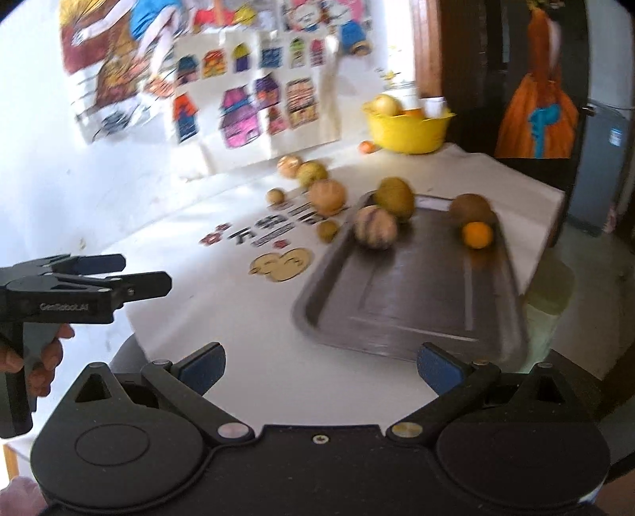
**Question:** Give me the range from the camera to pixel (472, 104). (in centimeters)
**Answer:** ~71.4 cm

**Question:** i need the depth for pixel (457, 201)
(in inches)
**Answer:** ~13.9 in

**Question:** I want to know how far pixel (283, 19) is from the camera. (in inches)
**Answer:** ~16.2 in

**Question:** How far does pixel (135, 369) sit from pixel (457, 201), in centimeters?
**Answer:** ~42.5 cm

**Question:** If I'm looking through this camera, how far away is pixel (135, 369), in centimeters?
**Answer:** ~24.4 cm

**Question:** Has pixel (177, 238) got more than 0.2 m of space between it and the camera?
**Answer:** Yes

